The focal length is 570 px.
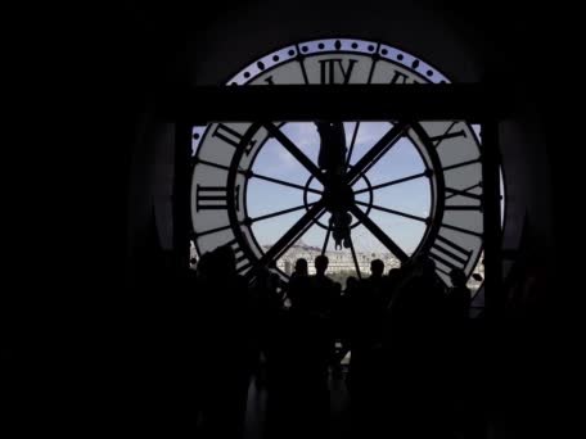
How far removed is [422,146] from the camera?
13.0 feet

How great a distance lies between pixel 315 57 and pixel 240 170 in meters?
0.95

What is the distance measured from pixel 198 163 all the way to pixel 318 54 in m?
1.13

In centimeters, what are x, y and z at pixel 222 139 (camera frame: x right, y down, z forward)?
(-49, -56, 404)

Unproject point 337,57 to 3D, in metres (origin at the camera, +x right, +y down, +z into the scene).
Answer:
(0.31, -1.14, 4.02)

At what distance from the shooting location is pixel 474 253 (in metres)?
3.91

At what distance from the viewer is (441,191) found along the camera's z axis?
3917 mm

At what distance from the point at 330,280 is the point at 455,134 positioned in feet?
5.34

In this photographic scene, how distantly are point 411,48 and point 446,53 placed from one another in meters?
0.29

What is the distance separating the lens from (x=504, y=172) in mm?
3701

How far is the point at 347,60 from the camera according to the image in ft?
13.2

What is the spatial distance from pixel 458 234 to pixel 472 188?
1.09ft

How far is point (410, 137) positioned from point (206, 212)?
1.52 meters

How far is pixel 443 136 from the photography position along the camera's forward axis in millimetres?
3953

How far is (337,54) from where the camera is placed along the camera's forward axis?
13.1 ft

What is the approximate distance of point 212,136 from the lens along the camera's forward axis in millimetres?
4035

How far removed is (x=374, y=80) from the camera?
400 centimetres

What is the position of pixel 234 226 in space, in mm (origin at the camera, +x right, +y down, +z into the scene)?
(-406, 49, 4004)
